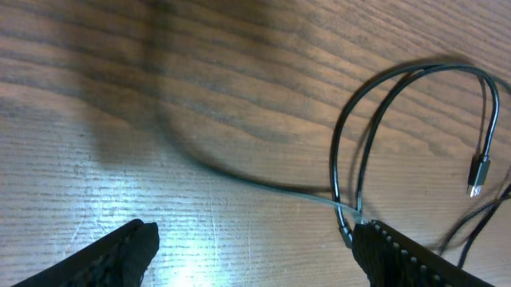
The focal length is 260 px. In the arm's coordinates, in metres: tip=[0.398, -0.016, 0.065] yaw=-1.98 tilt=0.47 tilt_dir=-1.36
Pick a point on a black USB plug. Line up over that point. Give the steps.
Black USB plug: pixel (480, 167)
Where the gripper would land: (210, 176)
Error right in the picture: about 0.269 m
Error up in the picture: about -0.017 m (measured in the arm's xy plane; from this camera angle, the point appears above the landing spot)
Picture right, in the arm's axes = (cos(yaw), sin(yaw)) = (cos(-1.98), sin(-1.98)) = (-0.398, -0.917)
Picture up, in the arm's axes = (-sin(yaw), cos(yaw)) = (0.917, -0.398)
Move = error right * picture right + error up * picture up = 0.269 * (-0.398, -0.917) + (-0.017) * (0.917, -0.398) = (-0.123, -0.240) m
Goal = tip + move = (0.398, -0.016) + (-0.123, -0.240) = (0.275, -0.256) m
Length of the move = sqrt((-0.123)^2 + (-0.240)^2) = 0.270 m
Lined up to begin with (within 0.02 m)? 0.270 >= 0.02, so no
